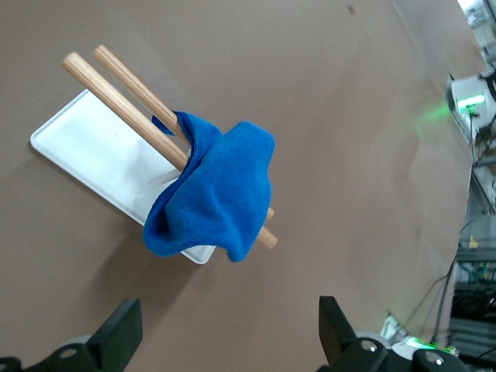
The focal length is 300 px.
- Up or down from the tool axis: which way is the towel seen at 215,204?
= up
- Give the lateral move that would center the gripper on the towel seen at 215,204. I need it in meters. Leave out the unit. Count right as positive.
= -0.015
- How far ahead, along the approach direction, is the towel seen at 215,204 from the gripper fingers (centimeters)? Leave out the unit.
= 6.2
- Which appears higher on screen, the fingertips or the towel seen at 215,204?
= the towel seen at 215,204
